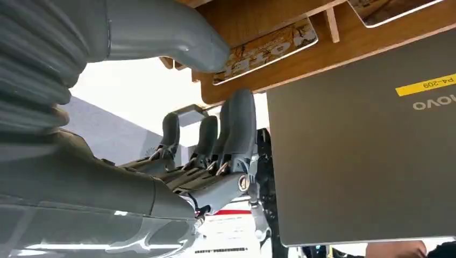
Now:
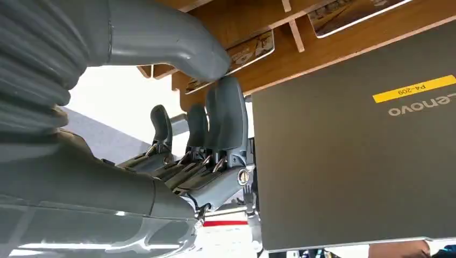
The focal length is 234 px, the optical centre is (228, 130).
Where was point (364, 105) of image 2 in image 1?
[386, 99]
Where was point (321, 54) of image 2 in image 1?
[357, 45]
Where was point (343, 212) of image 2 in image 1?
[365, 208]
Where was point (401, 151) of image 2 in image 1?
[427, 147]
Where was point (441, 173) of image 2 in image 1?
out of view
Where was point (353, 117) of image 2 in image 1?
[374, 111]
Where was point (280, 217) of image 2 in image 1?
[299, 213]
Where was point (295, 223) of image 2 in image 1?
[315, 219]
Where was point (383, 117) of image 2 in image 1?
[406, 111]
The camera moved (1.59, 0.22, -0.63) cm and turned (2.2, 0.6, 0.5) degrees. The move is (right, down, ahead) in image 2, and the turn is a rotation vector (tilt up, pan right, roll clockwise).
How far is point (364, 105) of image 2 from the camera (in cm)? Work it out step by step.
Match in image 1: (386, 99)
Lens distortion: small
With the camera's turn undone = (386, 99) rotated by (-2.2, -0.6, -0.5) degrees = (382, 107)
Shift in x = 382 - 364 = 18 px
Pixels from centre = 382 - 228 = 154 px
Depth = (focal length · move right - pixels from centre · move ahead) / shift = (234 · 1.59 - 154 · (-0.63)) / 18 = (372.06 - (-97.02)) / 18 = 469.08 / 18 = 26.1 cm
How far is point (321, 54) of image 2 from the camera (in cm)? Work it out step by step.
Match in image 1: (357, 45)
Lens distortion: small
With the camera's turn undone = (357, 45) rotated by (-2.2, -0.6, -0.5) degrees = (351, 54)
Shift in x = 351 - 321 = 30 px
Pixels from centre = 351 - 228 = 123 px
Depth = (focal length · move right - pixels from centre · move ahead) / shift = (234 · 1.59 - 123 · (-0.63)) / 30 = (372.06 - (-77.49)) / 30 = 449.55 / 30 = 15.0 cm
